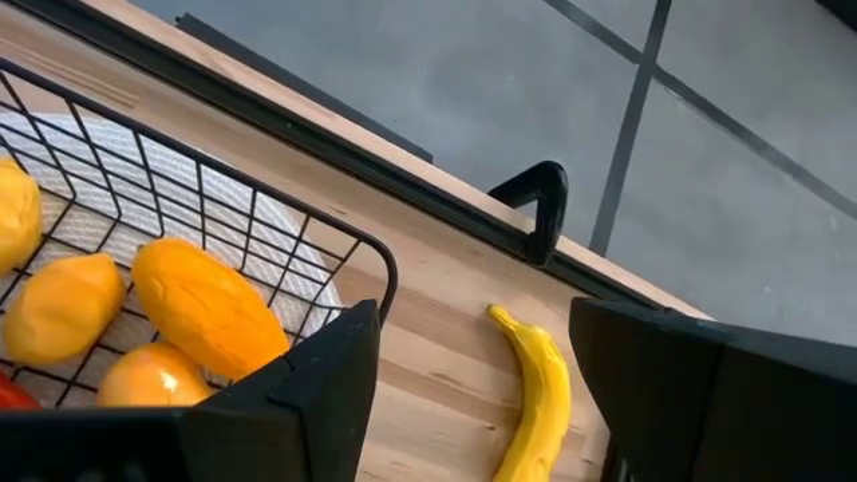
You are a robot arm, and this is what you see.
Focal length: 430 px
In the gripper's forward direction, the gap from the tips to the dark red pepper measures 3.7 inches.
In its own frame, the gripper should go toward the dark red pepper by 9.5 inches left and 4.3 inches down.
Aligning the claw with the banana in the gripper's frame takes 2.8 inches right and 8.4 inches down.
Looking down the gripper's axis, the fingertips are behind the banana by 6.7 inches.
